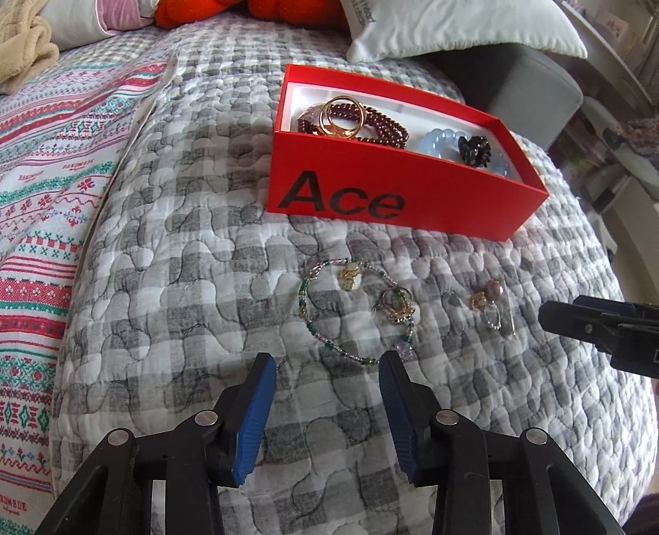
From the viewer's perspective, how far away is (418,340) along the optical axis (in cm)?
15.3

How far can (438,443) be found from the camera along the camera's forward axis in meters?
0.070

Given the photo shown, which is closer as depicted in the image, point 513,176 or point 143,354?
point 143,354

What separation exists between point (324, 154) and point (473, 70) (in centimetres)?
42.7

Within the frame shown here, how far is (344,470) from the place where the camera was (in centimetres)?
11.0

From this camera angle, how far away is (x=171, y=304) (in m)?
0.134

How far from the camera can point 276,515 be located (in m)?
0.094

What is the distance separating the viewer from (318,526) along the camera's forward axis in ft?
0.310

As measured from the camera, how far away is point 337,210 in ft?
0.589

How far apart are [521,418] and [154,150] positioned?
30.7 centimetres

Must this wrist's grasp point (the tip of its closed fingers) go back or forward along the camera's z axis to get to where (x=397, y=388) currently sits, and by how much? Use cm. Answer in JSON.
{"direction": "back", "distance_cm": 3.8}

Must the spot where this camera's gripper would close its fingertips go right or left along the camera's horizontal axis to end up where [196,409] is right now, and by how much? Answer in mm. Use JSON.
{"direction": "left", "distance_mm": 56}

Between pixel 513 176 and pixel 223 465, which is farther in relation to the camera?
pixel 513 176

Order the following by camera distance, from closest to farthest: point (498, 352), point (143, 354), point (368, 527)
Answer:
point (368, 527) → point (143, 354) → point (498, 352)

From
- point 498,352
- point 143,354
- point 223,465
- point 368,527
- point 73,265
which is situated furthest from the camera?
point 73,265

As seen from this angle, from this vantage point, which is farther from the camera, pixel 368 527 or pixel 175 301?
pixel 175 301

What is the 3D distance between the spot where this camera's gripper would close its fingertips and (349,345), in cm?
1.6

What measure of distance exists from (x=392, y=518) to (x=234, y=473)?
0.281 ft

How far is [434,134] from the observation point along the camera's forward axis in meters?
0.186

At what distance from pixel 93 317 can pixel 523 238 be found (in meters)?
0.309

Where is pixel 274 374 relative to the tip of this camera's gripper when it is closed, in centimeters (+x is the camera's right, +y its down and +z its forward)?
(-2.2, 0.3, -1.7)

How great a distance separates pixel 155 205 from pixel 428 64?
0.547 metres

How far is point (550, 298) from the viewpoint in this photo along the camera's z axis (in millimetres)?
192

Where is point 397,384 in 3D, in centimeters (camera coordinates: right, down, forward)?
(2.2, 3.5, 9.4)

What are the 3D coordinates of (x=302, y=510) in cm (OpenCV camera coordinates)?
(-1.2, 9.5, 9.7)

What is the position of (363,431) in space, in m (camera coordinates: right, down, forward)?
(0.014, 0.068, 0.122)
